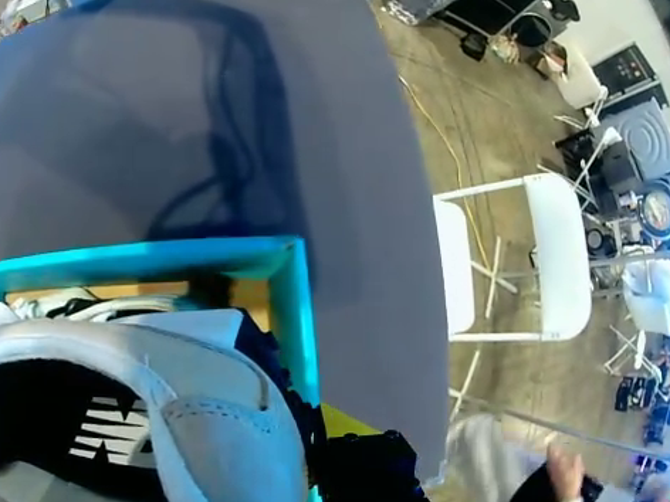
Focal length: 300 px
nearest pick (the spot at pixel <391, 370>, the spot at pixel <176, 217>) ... The spot at pixel <176, 217>
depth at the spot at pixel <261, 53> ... 38.8 cm
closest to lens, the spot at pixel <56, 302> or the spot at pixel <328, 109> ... The spot at pixel <56, 302>
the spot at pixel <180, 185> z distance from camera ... 31.1 cm
